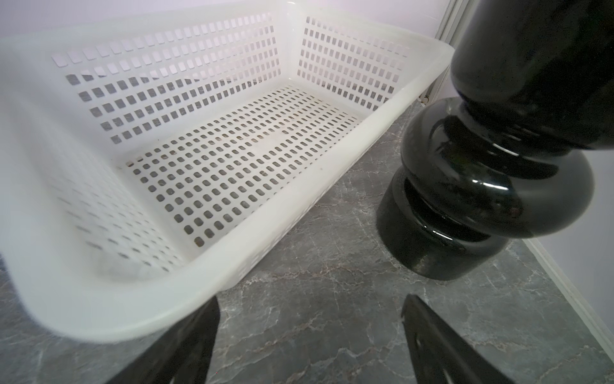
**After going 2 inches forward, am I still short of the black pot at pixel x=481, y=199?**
No

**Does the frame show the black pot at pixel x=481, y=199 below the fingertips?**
No

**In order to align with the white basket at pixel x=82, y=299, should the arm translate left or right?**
Left

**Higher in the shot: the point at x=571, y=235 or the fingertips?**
The point at x=571, y=235

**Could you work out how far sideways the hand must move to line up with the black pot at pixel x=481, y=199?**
9.1 centimeters to the right

